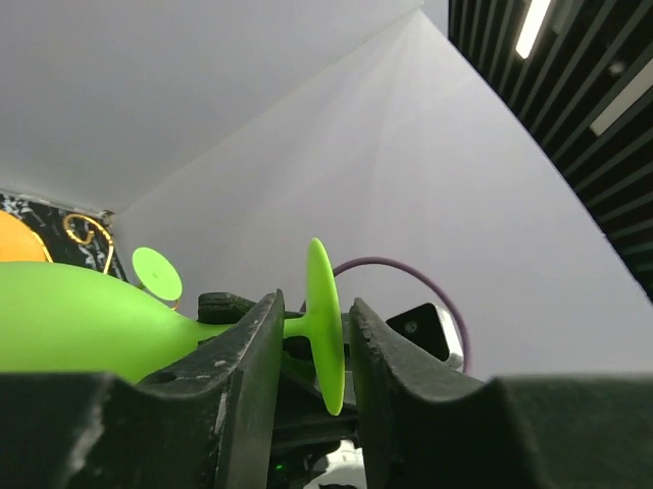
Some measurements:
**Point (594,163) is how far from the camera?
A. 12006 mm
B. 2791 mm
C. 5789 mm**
B

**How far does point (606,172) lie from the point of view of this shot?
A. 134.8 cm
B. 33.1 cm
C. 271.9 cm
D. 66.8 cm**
C

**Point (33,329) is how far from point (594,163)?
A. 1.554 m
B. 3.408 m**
B

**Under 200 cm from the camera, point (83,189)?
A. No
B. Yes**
B

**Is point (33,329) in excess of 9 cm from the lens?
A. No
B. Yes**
B

